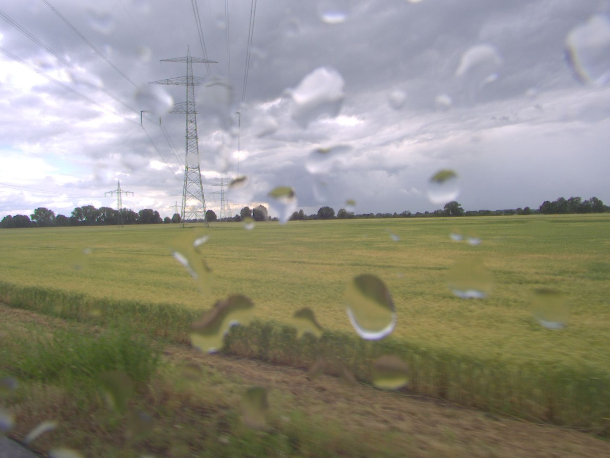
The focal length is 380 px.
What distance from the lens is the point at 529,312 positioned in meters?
8.88

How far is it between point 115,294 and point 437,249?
24.1 meters

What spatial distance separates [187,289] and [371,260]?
1208 centimetres

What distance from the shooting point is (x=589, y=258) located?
21.1 meters

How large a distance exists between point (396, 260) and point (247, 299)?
12549mm

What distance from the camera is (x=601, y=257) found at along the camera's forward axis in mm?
21320

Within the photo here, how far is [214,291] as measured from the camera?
38.0 feet

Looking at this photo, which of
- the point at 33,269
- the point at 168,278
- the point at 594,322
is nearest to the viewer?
the point at 594,322

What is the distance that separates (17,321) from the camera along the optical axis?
335 inches

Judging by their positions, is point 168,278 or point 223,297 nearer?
point 223,297

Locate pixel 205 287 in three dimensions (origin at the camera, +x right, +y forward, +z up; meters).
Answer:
(-3.29, 12.49, -1.83)

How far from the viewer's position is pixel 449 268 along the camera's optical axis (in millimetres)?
17421

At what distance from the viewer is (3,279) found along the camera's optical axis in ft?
41.6

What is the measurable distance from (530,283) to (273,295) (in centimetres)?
930

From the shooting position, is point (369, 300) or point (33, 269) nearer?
point (369, 300)

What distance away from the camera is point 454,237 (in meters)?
45.9

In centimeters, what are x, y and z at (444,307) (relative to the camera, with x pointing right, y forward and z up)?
(336, 941, -181)

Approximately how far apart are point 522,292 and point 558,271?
6.26 meters

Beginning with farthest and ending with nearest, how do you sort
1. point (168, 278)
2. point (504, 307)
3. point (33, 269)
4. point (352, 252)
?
1. point (352, 252)
2. point (33, 269)
3. point (168, 278)
4. point (504, 307)

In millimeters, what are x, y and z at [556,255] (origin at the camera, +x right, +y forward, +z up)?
(14757, 23303, -1497)

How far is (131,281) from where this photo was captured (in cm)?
1342

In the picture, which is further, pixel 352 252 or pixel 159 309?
pixel 352 252

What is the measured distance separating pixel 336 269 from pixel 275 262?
4.34 meters
